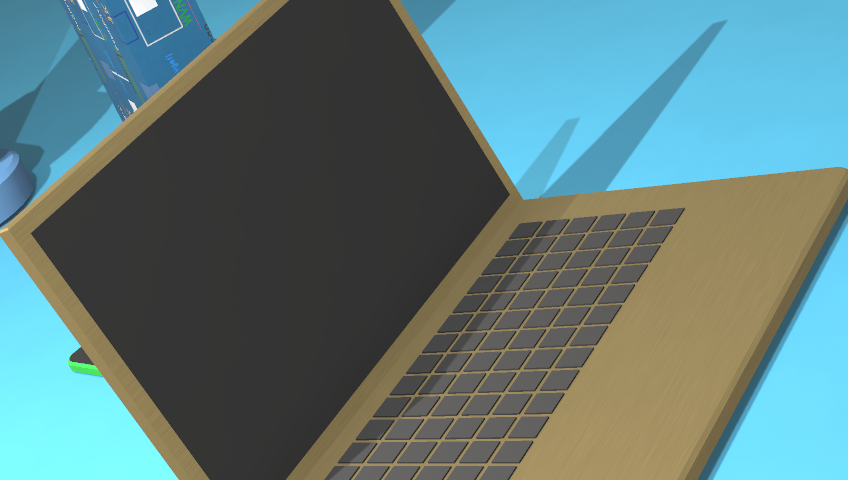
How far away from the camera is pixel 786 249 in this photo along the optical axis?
3.021 ft

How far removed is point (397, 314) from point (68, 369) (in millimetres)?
290

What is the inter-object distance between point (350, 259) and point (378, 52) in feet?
0.438

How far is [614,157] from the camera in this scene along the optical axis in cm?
112.7

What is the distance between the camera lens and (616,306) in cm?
93.6

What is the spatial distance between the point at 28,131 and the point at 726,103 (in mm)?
789

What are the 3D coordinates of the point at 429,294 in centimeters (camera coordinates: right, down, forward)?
(0.3, 3.1, 101.3)

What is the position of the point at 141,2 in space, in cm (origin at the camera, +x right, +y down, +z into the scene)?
(-19.9, -16.7, 124.6)

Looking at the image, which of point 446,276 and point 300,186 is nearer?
point 300,186

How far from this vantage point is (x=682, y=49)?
4.052 ft

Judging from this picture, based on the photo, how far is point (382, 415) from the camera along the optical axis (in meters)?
0.933

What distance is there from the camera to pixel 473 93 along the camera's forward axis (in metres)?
1.317

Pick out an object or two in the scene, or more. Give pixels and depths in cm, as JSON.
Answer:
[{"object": "laptop", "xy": [401, 275], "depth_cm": 99.9}]

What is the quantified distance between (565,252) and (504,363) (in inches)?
4.28

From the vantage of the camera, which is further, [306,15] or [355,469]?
[306,15]

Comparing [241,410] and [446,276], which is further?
[446,276]

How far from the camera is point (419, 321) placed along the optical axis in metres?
1.002

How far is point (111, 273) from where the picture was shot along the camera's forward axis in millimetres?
848
